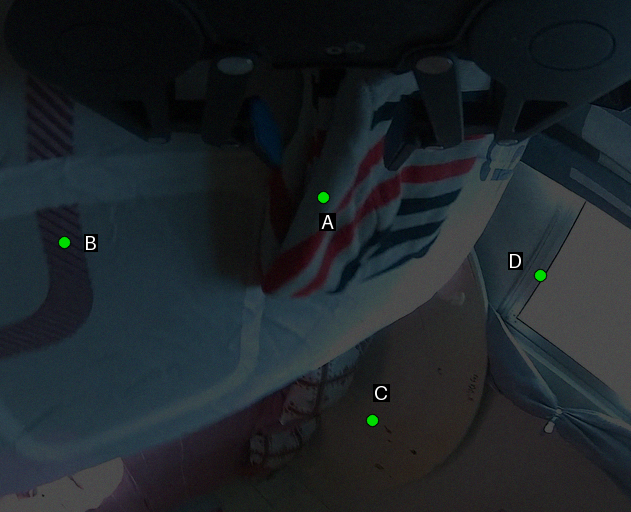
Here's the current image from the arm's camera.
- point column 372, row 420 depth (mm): 1463
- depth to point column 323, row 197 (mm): 189
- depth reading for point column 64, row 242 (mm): 140
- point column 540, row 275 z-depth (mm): 968
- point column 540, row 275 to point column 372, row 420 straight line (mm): 999
